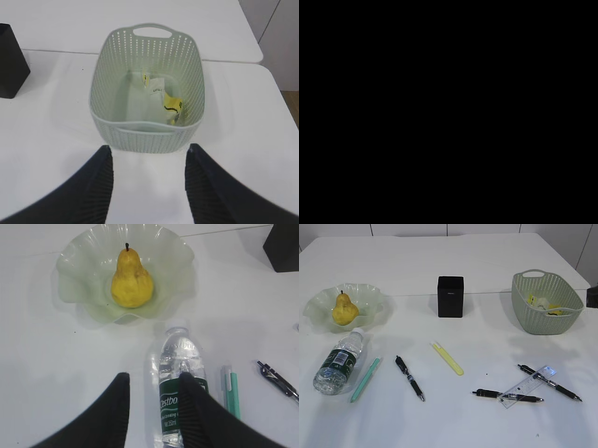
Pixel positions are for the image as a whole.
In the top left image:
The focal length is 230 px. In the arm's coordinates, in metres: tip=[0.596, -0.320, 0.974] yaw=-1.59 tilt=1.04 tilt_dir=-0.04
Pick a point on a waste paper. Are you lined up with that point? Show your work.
Waste paper: pixel (164, 99)
Where the gripper would land if lowered vertically: (138, 216)
Offset right in the picture: about 0.042 m
Offset up in the picture: about 0.181 m
Picture right, in the arm's axes = (cos(yaw), sin(yaw)) = (cos(-1.59), sin(-1.59)) = (-0.019, -1.000)
Picture up, in the arm's axes = (-sin(yaw), cos(yaw)) = (1.000, -0.019)
Move = offset right * picture right + offset up * picture up = 0.042 * (-0.019, -1.000) + 0.181 * (1.000, -0.019) = (0.180, -0.045) m
Goal = tip + move = (0.596, -0.320) + (0.180, -0.045) = (0.776, -0.365) m
Length of the move = sqrt(0.180^2 + (-0.045)^2) = 0.186 m
Lined up (within 0.02 m)? 0.186 >= 0.02, so no
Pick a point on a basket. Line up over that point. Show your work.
Basket: pixel (107, 83)
Where the gripper would land if lowered vertically: (138, 216)
Offset right in the picture: about -0.054 m
Offset up in the picture: about 0.191 m
Picture right, in the arm's axes = (cos(yaw), sin(yaw)) = (cos(-1.59), sin(-1.59)) = (-0.019, -1.000)
Picture up, in the arm's axes = (-sin(yaw), cos(yaw)) = (1.000, -0.019)
Move = offset right * picture right + offset up * picture up = -0.054 * (-0.019, -1.000) + 0.191 * (1.000, -0.019) = (0.192, 0.050) m
Goal = tip + move = (0.596, -0.320) + (0.192, 0.050) = (0.788, -0.270) m
Length of the move = sqrt(0.192^2 + 0.050^2) = 0.198 m
Lined up before the move (within 0.02 m)? 0.198 >= 0.02, so no
